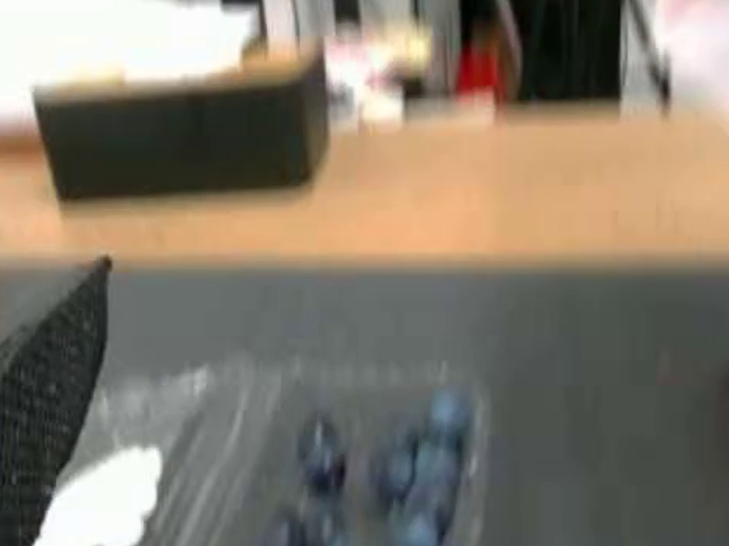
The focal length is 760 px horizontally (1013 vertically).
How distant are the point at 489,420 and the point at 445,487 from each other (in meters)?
0.03

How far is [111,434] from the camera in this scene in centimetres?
31.9

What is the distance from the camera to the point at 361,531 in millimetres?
270

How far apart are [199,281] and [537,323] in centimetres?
16.9

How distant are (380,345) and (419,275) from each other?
0.04 meters

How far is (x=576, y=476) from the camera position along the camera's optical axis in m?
0.27

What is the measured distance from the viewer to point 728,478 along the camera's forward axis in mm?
260

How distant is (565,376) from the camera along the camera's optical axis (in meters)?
0.30

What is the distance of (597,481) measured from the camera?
26.8 centimetres

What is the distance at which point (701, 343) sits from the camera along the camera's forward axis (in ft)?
0.99

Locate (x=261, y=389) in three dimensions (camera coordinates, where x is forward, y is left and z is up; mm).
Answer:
(323, 44, -37)

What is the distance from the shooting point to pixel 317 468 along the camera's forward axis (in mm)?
285

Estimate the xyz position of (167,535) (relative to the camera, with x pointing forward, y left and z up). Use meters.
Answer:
(0.281, 0.073, -0.073)

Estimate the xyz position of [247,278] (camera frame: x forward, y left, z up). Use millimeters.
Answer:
(377, 58, -2)

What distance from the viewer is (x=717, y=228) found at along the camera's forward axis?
1.168 feet

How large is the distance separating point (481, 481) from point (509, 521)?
17mm

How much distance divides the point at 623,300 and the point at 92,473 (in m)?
0.23

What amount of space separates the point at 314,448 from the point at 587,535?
0.10 meters
